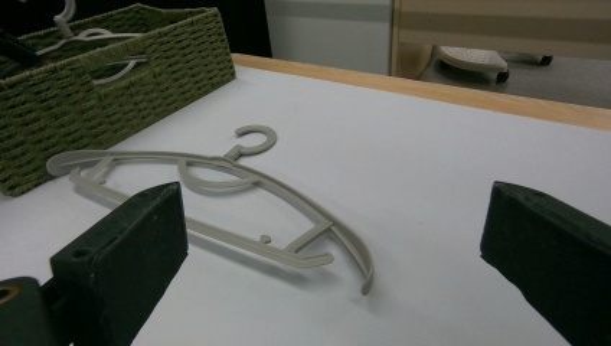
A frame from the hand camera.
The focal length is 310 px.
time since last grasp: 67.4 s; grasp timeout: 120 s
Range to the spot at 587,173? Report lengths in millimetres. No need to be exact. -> 294 mm
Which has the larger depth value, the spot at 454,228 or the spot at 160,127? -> the spot at 160,127
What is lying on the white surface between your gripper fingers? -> A grey plastic clothes hanger is lying on the white surface.
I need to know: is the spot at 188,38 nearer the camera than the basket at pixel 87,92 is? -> no
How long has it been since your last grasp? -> 67.4 s
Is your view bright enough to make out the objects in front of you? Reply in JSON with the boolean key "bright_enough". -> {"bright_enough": true}
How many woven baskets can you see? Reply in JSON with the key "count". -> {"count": 1}
